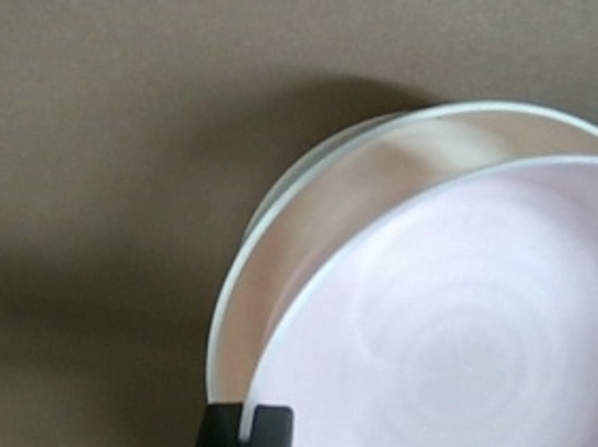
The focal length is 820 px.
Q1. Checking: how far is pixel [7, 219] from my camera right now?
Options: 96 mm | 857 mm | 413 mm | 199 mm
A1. 199 mm

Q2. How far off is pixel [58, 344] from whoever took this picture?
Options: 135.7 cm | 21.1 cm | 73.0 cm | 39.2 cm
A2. 21.1 cm

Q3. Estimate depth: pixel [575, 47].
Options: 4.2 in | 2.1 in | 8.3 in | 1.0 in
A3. 8.3 in

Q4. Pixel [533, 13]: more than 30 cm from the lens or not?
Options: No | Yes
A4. No

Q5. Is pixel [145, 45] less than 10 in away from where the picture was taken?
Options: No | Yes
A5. Yes

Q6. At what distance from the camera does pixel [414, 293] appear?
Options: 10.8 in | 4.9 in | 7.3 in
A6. 7.3 in

